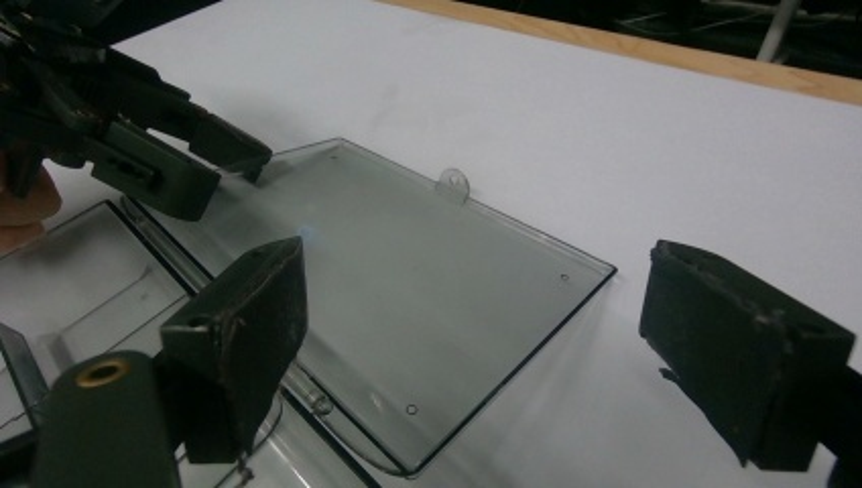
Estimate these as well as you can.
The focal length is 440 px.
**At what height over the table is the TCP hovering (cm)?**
The tips are 6.7 cm up.

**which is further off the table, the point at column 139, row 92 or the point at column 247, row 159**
The point at column 139, row 92 is higher.

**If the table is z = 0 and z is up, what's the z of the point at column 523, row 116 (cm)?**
Its height is 0.0 cm.

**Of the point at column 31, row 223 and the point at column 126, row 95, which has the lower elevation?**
It's the point at column 31, row 223.

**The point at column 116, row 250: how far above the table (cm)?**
It's 2.4 cm up.

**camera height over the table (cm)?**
It's 15.4 cm up.

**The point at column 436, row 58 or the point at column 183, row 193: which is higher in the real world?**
It's the point at column 183, row 193.

